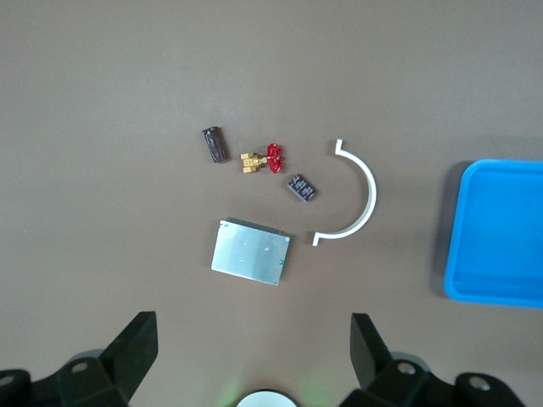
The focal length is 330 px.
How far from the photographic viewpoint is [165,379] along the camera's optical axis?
718 millimetres

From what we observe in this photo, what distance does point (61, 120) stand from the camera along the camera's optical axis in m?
0.620

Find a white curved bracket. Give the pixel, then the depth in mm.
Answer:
(372, 194), 585 mm

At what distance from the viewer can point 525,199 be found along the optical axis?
0.589m

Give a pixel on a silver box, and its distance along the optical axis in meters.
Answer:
[252, 252], 0.607 meters

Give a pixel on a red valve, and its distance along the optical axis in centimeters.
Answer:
(264, 159), 58.8 centimeters

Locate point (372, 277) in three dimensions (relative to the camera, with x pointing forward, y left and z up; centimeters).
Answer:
(64.1, -19.3, -13.8)

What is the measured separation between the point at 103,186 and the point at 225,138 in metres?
0.261

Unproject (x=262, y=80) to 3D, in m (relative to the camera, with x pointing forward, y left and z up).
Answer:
(0.581, 0.021, 0.225)

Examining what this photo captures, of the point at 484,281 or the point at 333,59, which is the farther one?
the point at 484,281

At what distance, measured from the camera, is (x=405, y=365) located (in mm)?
106

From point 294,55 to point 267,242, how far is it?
13.16 inches

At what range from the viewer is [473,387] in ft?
0.308

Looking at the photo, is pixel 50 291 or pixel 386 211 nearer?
pixel 386 211

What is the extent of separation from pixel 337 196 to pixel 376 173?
0.268 feet

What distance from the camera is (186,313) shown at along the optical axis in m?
0.683

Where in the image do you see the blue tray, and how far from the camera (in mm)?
(476,254), 615 mm

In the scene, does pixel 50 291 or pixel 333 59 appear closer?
pixel 333 59

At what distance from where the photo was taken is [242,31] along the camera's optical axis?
568mm

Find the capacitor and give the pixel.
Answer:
(215, 143)

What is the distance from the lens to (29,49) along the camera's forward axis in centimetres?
59.8

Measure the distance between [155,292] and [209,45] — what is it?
0.492m
